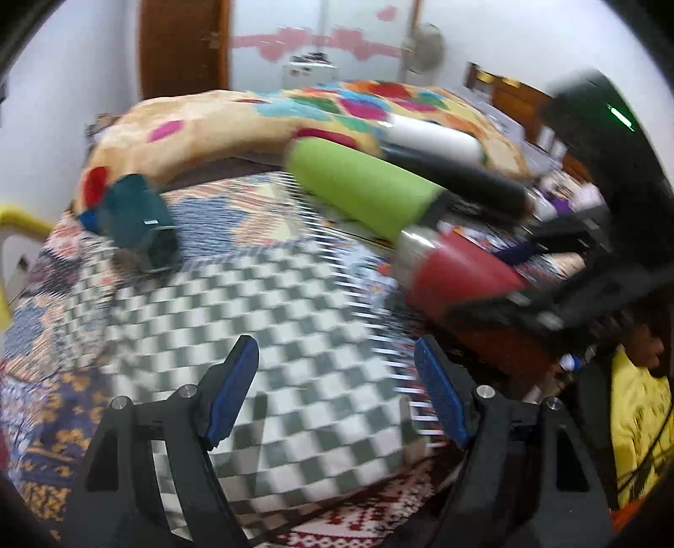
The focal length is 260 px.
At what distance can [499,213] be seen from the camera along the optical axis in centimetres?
25.8

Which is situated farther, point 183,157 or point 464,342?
point 183,157

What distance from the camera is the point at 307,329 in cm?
16.5

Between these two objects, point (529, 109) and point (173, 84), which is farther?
point (173, 84)

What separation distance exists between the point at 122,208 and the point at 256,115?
0.413 m

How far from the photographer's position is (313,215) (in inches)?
9.97

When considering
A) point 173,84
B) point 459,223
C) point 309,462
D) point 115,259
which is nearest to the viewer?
point 309,462

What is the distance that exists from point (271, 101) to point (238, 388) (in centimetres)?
67.9

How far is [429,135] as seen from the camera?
0.279 m

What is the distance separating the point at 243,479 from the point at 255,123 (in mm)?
544

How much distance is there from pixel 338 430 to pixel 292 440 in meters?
0.025

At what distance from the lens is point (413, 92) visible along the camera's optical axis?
0.905 m

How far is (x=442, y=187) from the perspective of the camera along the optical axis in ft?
0.619

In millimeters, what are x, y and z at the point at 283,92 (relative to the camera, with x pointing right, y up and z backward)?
(-220, 727, -852)

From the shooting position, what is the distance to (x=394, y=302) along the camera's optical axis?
186 millimetres

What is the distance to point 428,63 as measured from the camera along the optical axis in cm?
129.0

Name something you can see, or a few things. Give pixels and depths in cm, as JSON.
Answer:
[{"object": "checkered cloth", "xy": [261, 304], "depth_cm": 17.6}]

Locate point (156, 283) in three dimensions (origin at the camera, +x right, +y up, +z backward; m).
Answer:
(-0.151, -0.009, -0.177)
